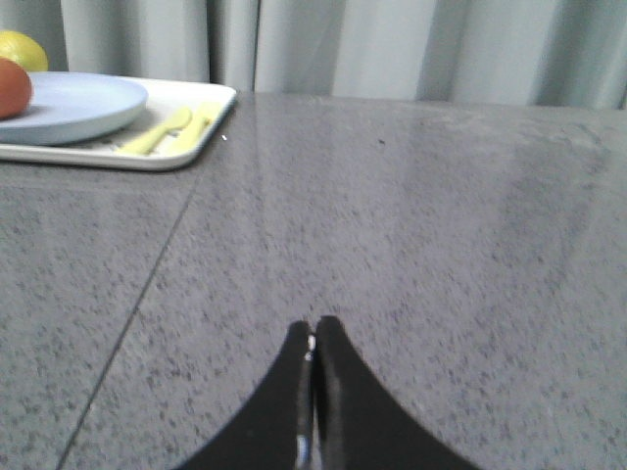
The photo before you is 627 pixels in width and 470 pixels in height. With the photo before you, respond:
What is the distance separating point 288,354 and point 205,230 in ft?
0.80

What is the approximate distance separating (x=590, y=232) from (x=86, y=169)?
399mm

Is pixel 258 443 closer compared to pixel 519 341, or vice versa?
pixel 258 443

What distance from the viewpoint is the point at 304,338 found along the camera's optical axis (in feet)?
0.33

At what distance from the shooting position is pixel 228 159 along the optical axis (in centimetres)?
44.4

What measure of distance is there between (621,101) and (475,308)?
0.61m

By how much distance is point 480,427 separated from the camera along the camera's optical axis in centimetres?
20.2

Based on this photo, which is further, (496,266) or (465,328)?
(496,266)

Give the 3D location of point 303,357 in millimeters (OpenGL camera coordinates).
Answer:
(-1, -26, -93)

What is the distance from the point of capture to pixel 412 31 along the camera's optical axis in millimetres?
656

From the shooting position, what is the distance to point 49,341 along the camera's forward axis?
227 millimetres

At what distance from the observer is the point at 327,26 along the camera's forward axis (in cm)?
67.9

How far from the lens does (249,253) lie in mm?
306

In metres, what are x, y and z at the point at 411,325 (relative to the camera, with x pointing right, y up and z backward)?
(0.054, -0.054, -0.256)

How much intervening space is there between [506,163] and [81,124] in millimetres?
398

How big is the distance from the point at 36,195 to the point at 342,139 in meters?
0.29

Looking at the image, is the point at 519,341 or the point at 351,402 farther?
the point at 519,341

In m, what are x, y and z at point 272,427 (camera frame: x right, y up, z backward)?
(-0.005, -0.030, -0.071)

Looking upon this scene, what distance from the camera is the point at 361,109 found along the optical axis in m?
0.63

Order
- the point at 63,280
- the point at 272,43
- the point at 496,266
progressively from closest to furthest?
1. the point at 63,280
2. the point at 496,266
3. the point at 272,43

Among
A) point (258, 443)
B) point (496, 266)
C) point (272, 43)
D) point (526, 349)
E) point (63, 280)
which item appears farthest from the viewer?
point (272, 43)

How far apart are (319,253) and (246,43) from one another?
44.0 cm

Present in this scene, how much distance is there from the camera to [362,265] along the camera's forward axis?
0.30 metres
